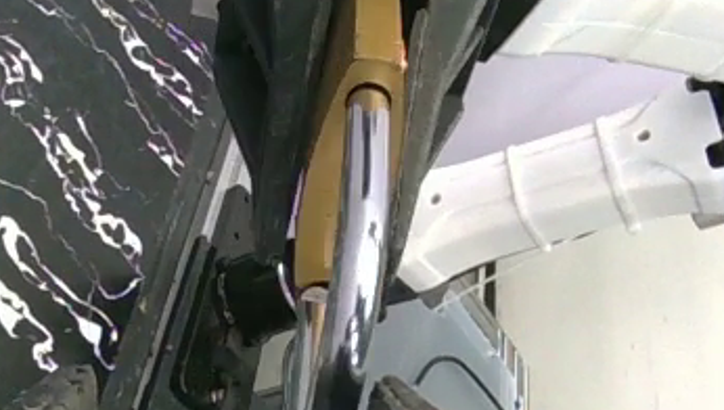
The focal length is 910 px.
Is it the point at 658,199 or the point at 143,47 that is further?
the point at 143,47

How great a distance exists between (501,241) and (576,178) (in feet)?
0.19

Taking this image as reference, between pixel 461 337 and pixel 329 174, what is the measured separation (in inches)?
34.23

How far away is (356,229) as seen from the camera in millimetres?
157

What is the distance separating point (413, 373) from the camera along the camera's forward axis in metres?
0.88

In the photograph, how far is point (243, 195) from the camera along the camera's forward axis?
71.5cm

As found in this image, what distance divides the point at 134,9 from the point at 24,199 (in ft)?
0.73

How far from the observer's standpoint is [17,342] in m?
0.47

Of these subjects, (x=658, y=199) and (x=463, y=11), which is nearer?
(x=463, y=11)

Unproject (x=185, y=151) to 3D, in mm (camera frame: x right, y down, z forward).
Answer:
(-133, -39, 670)

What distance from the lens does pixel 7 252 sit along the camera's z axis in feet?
1.58

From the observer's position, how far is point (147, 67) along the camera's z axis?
2.182 feet

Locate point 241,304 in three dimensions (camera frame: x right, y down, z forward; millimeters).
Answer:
(-85, 70, 625)

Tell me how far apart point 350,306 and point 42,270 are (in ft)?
1.29

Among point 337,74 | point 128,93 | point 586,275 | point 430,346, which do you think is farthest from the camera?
point 586,275

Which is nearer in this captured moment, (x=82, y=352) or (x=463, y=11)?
(x=463, y=11)

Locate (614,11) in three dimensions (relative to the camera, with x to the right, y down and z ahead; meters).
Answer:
(0.095, -0.074, 0.372)

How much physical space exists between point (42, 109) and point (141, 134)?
0.09 m

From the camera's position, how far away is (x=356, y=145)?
0.16 meters

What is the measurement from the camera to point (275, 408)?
2.138ft

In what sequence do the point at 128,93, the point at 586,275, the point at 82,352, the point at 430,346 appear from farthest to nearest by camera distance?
the point at 586,275 > the point at 430,346 > the point at 128,93 > the point at 82,352

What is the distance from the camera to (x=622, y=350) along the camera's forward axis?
9.303ft

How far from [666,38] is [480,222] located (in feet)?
0.61
